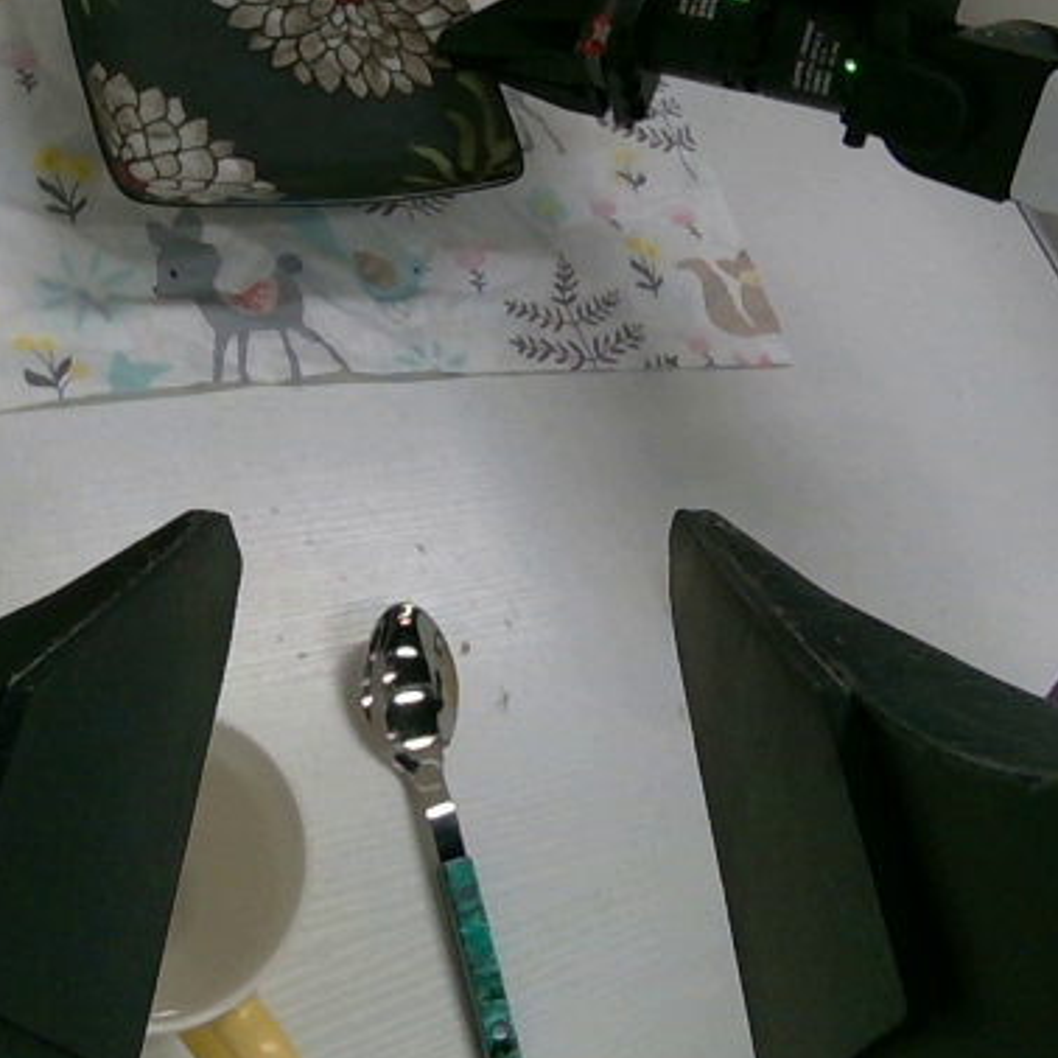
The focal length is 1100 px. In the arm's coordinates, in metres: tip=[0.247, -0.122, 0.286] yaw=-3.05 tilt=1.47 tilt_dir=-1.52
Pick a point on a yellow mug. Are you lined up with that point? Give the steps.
Yellow mug: pixel (242, 883)
Spot straight below the gripper: (137, 877)
Offset right in the picture ≈ 0.019 m
Offset up in the picture ≈ -0.013 m
Picture right, in the arm's axes = (cos(yaw), sin(yaw)) = (cos(-3.05), sin(-3.05)) = (-0.996, -0.091)
Picture up, in the arm's axes = (-sin(yaw), cos(yaw)) = (0.091, -0.996)
Move = offset right × picture right + offset up × picture up = 0.019 × (-0.996, -0.091) + (-0.013) × (0.091, -0.996) = (-0.020, 0.011) m
Target = tip + move = (0.247, -0.122) + (-0.020, 0.011) = (0.227, -0.111) m
Length of the move = √((-0.020)² + 0.011²) = 0.023 m
Lined up (within 0.02 m)? 0.023 ≥ 0.02, so no
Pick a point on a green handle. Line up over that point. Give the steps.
Green handle: pixel (466, 905)
Spot straight below the gripper: (137, 877)
Offset right in the picture ≈ 0.116 m
Offset up in the picture ≈ -0.004 m
Picture right, in the arm's axes = (cos(yaw), sin(yaw)) = (cos(-3.05), sin(-3.05)) = (-0.996, -0.091)
Picture up, in the arm's axes = (-sin(yaw), cos(yaw)) = (0.091, -0.996)
Move = offset right × picture right + offset up × picture up = 0.116 × (-0.996, -0.091) + (-0.004) × (0.091, -0.996) = (-0.116, -0.007) m
Target = tip + move = (0.247, -0.122) + (-0.116, -0.007) = (0.131, -0.129) m
Length of the move = √((-0.116)² + (-0.007)²) = 0.116 m
Lined up before moving (within 0.02 m)? 0.116 ≥ 0.02, so no
